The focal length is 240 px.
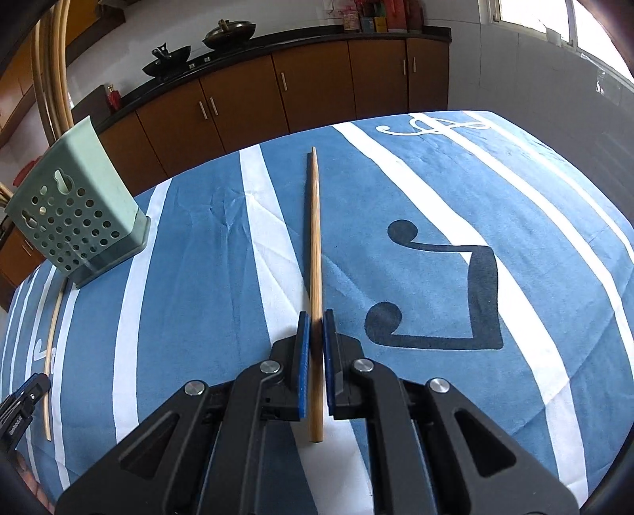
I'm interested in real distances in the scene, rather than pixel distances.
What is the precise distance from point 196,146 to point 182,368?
4.324ft

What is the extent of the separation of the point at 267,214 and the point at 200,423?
0.17 meters

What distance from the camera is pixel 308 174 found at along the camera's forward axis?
227 mm

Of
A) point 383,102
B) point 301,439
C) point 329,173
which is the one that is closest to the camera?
point 301,439

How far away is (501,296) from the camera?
119 mm

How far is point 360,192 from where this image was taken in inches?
7.81

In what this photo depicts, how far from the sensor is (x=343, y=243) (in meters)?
0.16

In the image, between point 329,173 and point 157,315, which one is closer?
point 157,315

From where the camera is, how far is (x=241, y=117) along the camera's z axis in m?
1.09

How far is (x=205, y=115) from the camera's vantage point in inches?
39.54

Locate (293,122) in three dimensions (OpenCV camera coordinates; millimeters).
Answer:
(-126, -741, 1199)

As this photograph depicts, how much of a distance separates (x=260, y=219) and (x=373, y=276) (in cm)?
10.2

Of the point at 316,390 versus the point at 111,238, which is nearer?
the point at 316,390

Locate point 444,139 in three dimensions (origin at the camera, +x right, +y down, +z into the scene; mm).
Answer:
(162, -149, 252)

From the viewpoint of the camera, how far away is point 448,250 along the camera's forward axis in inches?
5.80

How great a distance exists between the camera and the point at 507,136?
0.851 ft

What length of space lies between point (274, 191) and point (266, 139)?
1196 millimetres

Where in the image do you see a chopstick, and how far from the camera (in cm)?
(315, 238), 16.2 cm
